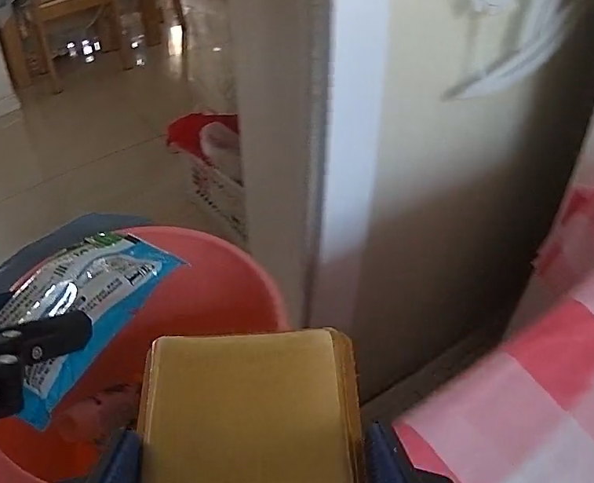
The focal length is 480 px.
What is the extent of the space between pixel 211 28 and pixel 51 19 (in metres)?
0.966

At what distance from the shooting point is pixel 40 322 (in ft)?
0.553

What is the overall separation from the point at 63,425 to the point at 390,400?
0.547 metres

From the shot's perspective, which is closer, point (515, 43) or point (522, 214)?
point (515, 43)

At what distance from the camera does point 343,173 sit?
352 mm

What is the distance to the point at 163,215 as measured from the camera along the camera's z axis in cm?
121.0

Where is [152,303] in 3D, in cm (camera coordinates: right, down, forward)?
(-11.6, 4.9, 37.4)

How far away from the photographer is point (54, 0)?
166.6cm

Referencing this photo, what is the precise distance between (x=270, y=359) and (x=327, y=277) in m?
0.296

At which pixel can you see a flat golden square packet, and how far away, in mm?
(249, 435), 110 mm

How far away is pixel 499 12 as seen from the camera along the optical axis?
1.301 ft

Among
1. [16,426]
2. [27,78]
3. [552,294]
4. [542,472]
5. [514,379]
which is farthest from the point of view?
[27,78]

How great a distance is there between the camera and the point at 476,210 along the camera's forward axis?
0.581m

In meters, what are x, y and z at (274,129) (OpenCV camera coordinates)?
(-0.020, -0.105, 0.444)

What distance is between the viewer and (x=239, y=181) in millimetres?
992

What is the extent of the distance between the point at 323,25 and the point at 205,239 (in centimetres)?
16.5

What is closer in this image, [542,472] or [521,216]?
[542,472]

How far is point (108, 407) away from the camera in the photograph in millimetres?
373
